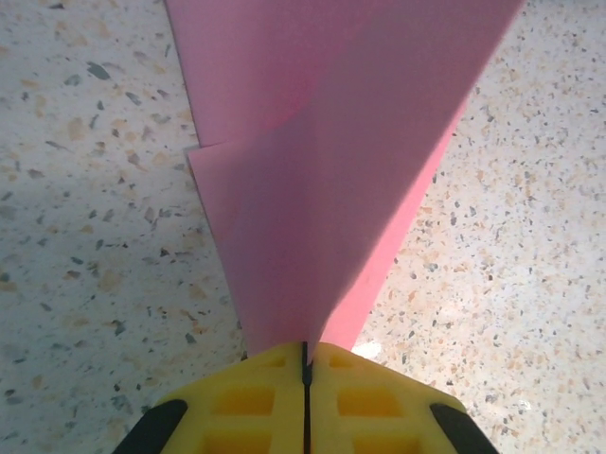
Q1. between the surface at 252,208 and the surface at 536,260 which is further from camera
A1. As for the surface at 252,208 and the surface at 536,260, the farther away is the surface at 536,260.

Q2. how far apart the surface at 190,344 and the surface at 508,156
I need it in inches.
A2. The distance from the surface at 190,344 to the surface at 508,156 is 5.1 inches.

Q3. I want to know how far the surface at 198,50 is from the camera. I need it in inches.
A3. Seen from the camera, the surface at 198,50 lies at a depth of 3.8 inches.

